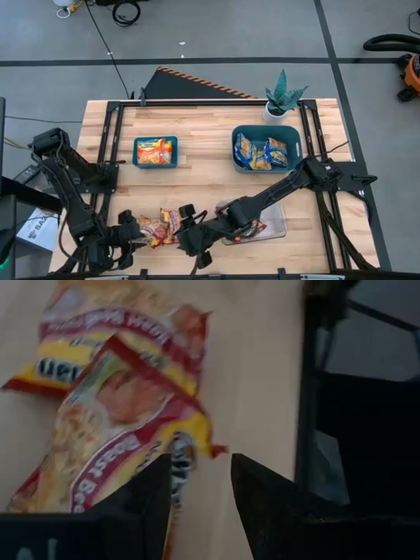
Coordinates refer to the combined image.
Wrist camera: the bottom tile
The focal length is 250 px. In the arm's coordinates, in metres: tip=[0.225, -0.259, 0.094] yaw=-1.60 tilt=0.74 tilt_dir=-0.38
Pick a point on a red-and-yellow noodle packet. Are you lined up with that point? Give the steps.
Red-and-yellow noodle packet: at (114, 427)
Spot straight below the gripper: (180, 476)
Gap right in the image ≈ -0.039 m
Gap up in the image ≈ 0.030 m
Image right, in the arm's axes = (cos(yaw), sin(yaw)) = (cos(-1.60), sin(-1.60)) = (-0.029, -1.000)
Image up, in the arm's axes = (-sin(yaw), cos(yaw)) = (1.000, -0.029)
Move = gap right × image right + gap up × image up = -0.039 × (-0.029, -1.000) + 0.030 × (1.000, -0.029) = (0.031, 0.038) m
New position = tip + move = (0.225, -0.259) + (0.031, 0.038) = (0.256, -0.221) m
Distance to move = √(0.031² + 0.038²) = 0.049 m
Lined up (within 0.02 m)? 0.049 ≥ 0.02, so no
